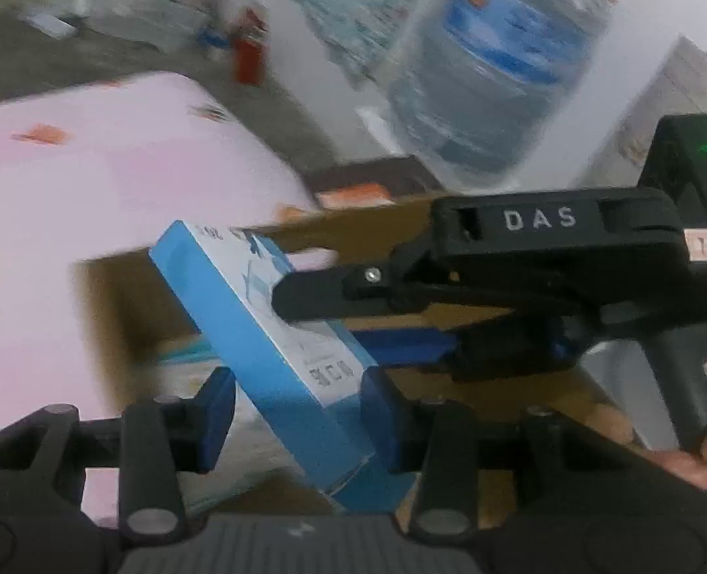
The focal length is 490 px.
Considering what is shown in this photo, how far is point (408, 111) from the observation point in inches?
29.57

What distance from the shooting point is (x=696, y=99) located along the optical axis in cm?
46.3

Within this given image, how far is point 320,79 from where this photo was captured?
1335 mm

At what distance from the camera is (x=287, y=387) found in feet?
0.473

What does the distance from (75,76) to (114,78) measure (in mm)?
126

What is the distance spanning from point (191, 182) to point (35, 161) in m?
0.163

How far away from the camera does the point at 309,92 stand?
1.389 m

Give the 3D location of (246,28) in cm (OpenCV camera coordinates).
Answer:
(-33.6, -85.3, 144.3)

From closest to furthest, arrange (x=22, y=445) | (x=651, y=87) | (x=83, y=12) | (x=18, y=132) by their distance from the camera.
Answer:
(x=22, y=445) < (x=18, y=132) < (x=651, y=87) < (x=83, y=12)

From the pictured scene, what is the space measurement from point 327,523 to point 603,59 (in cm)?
84.6

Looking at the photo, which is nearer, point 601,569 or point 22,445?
point 601,569

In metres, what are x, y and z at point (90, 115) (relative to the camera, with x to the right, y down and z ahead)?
(-0.287, -0.188, 0.466)

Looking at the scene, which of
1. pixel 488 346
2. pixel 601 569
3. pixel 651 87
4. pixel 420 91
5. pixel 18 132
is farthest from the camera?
pixel 420 91

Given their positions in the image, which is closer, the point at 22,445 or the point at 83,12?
the point at 22,445

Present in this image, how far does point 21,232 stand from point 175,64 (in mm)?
1294

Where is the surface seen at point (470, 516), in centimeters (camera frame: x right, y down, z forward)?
(1.7, 3.3, 6.4)

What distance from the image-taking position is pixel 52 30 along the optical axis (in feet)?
4.324

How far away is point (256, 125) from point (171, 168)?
3.219ft

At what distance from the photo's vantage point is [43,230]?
364mm

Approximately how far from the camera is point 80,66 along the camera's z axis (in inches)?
49.82

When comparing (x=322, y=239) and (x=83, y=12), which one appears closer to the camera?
(x=322, y=239)

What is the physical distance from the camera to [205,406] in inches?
4.20

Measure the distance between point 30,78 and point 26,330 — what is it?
1.299 m
